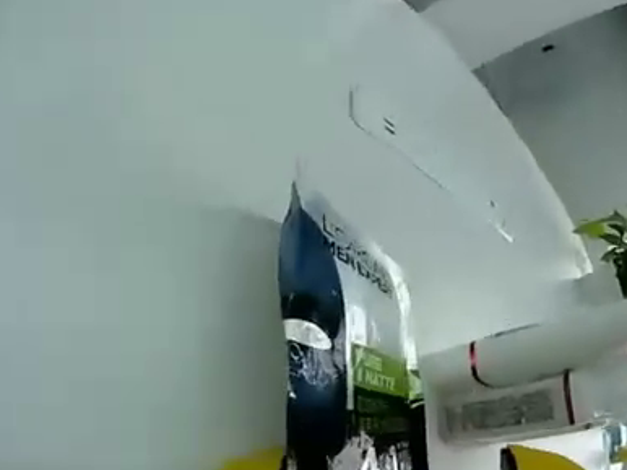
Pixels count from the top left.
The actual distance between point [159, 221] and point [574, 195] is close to 263.2 cm.
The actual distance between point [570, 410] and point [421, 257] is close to 14.0 cm.
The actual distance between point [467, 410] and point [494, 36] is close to 269.7 cm.
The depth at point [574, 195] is 193.5 cm.
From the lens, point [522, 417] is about 12.6 cm away.
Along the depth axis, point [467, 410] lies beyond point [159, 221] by 2.7 cm.
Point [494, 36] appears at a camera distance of 198.2 cm.
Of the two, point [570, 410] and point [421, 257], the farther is point [421, 257].
